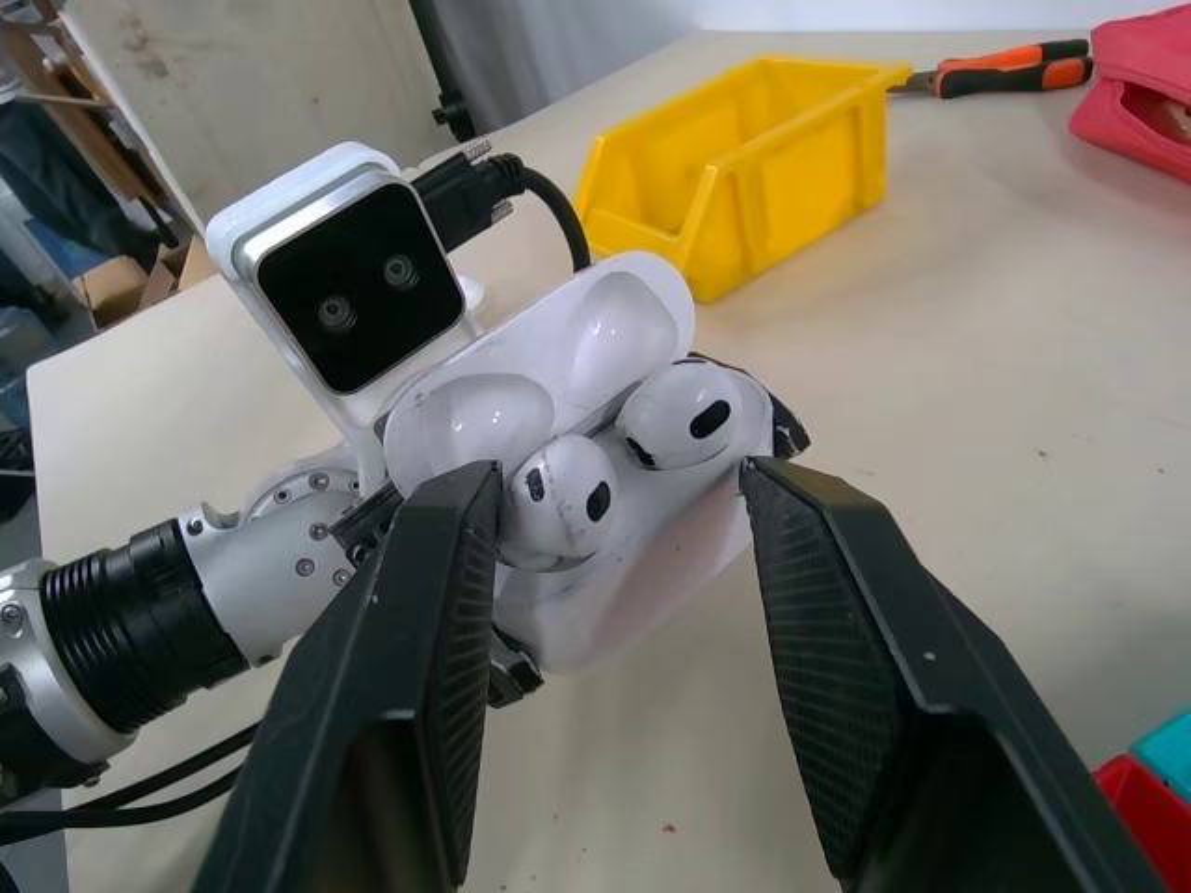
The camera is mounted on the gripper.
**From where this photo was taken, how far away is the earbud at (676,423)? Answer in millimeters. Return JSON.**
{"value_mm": 108}

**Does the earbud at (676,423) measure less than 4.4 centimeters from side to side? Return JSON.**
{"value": true}

